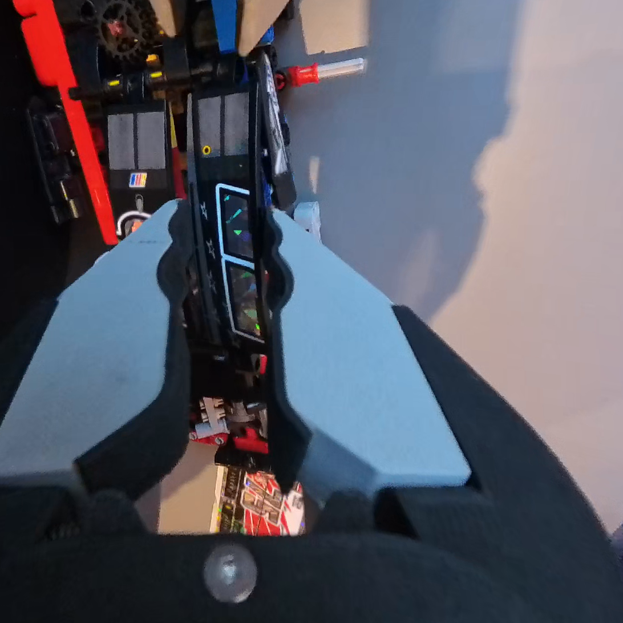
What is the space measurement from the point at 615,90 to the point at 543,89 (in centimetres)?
2.1

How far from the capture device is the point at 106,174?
0.501 feet

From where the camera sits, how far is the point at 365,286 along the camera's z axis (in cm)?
10.4

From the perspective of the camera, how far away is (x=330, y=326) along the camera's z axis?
3.64 inches

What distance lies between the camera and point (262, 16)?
0.360 ft

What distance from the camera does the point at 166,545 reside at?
5.3cm

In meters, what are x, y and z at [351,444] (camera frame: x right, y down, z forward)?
(0.005, 0.019, 0.072)

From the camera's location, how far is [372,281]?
0.220m

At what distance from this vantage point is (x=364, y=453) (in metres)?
0.072

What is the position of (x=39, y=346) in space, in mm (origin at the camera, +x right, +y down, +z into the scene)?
(-50, 6, 77)

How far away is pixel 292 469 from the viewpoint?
7.8 cm

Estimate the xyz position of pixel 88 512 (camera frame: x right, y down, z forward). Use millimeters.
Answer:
(-29, 26, 58)

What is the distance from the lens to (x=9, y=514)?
0.056 m
